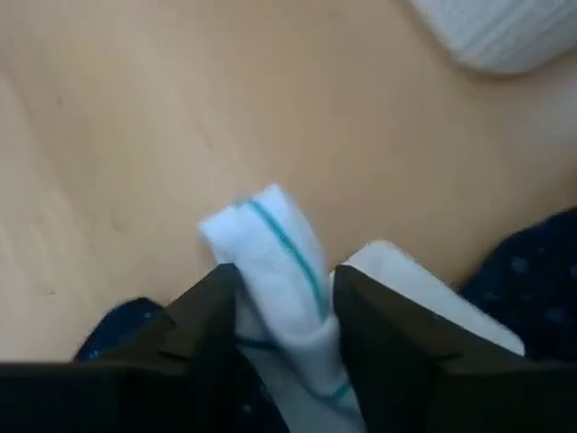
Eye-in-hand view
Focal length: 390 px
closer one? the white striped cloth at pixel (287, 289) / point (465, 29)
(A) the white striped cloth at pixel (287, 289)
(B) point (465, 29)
A
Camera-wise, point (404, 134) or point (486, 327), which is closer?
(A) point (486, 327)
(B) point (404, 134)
A
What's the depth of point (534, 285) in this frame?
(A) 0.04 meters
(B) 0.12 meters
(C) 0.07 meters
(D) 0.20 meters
B
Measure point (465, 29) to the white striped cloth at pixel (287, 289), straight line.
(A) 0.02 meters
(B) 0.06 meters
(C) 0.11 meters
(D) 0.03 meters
C
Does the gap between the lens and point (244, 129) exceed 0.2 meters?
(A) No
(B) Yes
A
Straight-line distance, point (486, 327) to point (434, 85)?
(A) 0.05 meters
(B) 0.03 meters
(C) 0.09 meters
C
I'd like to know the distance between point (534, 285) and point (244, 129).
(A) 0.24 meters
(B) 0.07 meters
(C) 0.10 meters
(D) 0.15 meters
C
